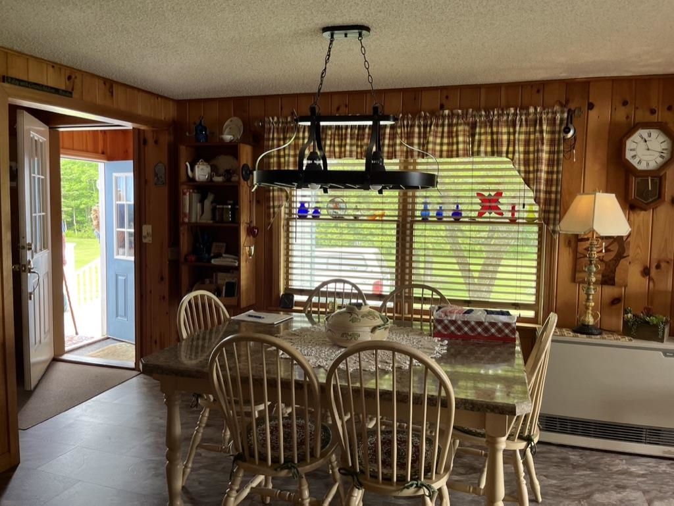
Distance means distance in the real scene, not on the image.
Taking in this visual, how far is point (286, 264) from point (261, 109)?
1.26 m

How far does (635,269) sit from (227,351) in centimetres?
273

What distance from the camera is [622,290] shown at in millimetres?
3705

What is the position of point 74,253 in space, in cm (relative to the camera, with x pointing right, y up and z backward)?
(-345, -1, -729)

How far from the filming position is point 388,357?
2.44m

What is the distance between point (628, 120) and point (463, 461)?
2424 mm

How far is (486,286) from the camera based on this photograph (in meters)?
4.02

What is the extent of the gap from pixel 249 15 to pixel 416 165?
1.85 meters

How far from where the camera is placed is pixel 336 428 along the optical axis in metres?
2.05

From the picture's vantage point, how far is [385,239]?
4.24m

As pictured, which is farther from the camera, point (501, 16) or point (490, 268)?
point (490, 268)

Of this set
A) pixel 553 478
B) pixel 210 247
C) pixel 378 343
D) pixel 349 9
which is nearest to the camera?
pixel 378 343

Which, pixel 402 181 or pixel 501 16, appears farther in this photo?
pixel 501 16

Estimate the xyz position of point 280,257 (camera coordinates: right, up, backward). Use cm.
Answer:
(-46, -4, -448)

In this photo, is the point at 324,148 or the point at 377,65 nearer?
the point at 377,65

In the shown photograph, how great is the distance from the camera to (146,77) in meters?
3.89

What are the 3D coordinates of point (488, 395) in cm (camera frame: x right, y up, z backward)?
(55, -52, -203)

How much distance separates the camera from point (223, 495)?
9.25 feet

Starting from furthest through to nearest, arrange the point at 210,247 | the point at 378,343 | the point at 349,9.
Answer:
the point at 210,247, the point at 349,9, the point at 378,343

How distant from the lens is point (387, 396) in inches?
80.3

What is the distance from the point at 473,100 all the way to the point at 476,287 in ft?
4.39

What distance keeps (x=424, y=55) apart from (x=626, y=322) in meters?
2.10

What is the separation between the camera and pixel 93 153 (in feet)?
19.7
